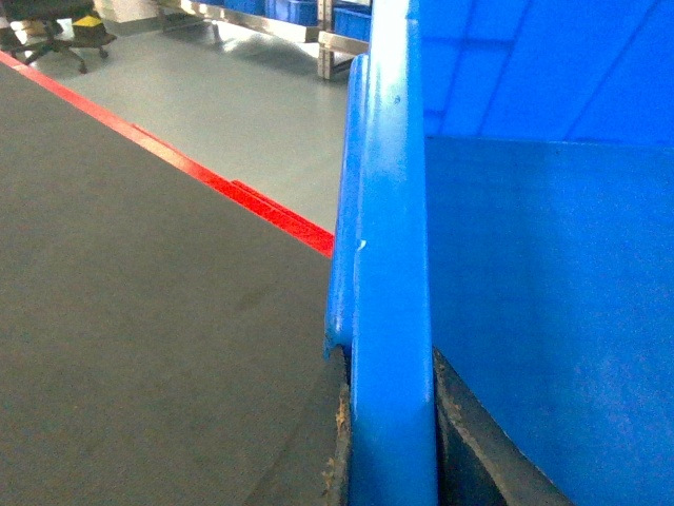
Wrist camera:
The point at [415, 71] appears at a camera distance of 126 mm.
Out of the point at [528, 400] and the point at [117, 488], the one further from the camera is the point at [117, 488].
The range from the camera to the point at [116, 404] is 348 mm.
As for the point at [56, 271] and the point at [534, 433], the farther away is the point at [56, 271].
The image puts the point at [215, 283] at a depth of 456 mm.
